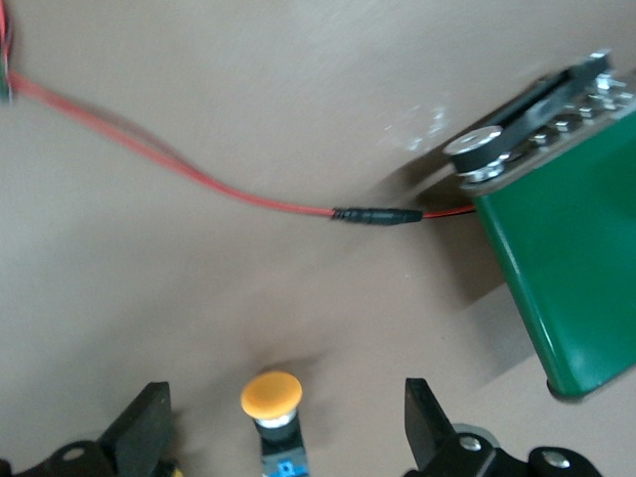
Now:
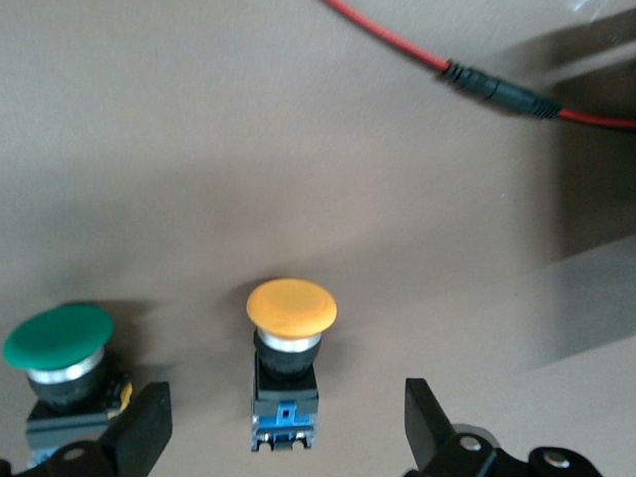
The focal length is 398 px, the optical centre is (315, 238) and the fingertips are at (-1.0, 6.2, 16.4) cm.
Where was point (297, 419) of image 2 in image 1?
[294, 470]
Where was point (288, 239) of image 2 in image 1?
[262, 346]
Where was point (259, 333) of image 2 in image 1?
[255, 418]
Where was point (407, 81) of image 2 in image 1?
[311, 226]
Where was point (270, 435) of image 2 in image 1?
out of view
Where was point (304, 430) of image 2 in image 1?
[302, 476]
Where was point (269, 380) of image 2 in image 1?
[270, 447]
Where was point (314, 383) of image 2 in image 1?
[301, 442]
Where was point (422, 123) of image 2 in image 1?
[330, 248]
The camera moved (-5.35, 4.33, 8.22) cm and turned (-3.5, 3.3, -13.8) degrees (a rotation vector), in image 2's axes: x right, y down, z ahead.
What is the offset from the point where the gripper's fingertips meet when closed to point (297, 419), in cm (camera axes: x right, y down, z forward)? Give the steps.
In image 1: (294, 470)
Lens distortion: small
With the camera's turn undone = (294, 470) rotated by (3.5, -3.3, 13.8) degrees = (221, 427)
Disparity in x = 221 − 297 = -76 px
Pixels from centre = 221 − 315 = -94 px
Depth = (focal length × move right − pixels from centre × move ahead) / disparity = (398 × (-5.35) − (-94) × 8.22) / (-76) = (-2129.3 − (-772.68)) / (-76) = -1356.62 / (-76) = 17.9 cm
Right of the camera = (x − centre x) × depth / focal length = (297 − 315) × 17.9 / 398 = -0.8 cm
Down from the camera = (y − centre y) × depth / focal length = (419 − 238) × 17.9 / 398 = 8.1 cm
From the fingertips = (right, down, depth) − fingertips = (-0.8, 8.1, 17.9) − (-1.0, 6.2, 16.4) = (0.2, 1.9, 1.5) cm
Would closing now pinch that exact spot? no
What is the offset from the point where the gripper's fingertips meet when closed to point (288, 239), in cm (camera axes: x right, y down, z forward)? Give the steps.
In image 1: (262, 346)
Lens distortion: small
With the camera's turn undone = (262, 346) rotated by (3.5, -3.3, 13.8) degrees = (218, 303)
Disparity in x = 218 − 288 = -70 px
Pixels from centre = 218 − 315 = -97 px
Depth = (focal length × move right − pixels from centre × move ahead) / disparity = (398 × (-5.35) − (-97) × 8.22) / (-70) = (-2129.3 − (-797.34)) / (-70) = -1331.96 / (-70) = 19.0 cm
Right of the camera = (x − centre x) × depth / focal length = (288 − 315) × 19.0 / 398 = -1.3 cm
Down from the camera = (y − centre y) × depth / focal length = (239 − 238) × 19.0 / 398 = 0.0 cm
From the fingertips = (right, down, depth) − fingertips = (-1.3, 0.0, 19.0) − (-1.0, 6.2, 16.4) = (-0.3, -6.2, 2.6) cm
Would closing now pinch that exact spot? no
